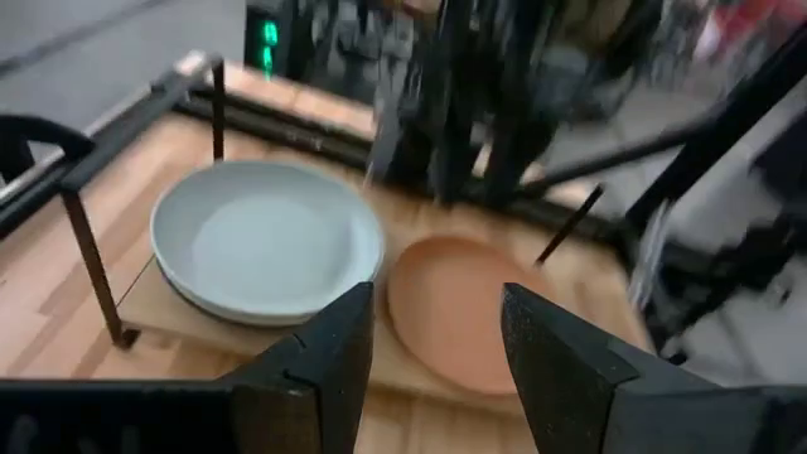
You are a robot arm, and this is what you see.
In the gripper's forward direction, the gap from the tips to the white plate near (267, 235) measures 260 millimeters.
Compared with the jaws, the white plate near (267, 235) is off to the left.
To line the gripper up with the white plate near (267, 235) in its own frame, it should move 141 millimeters to the left and 79 millimeters down.
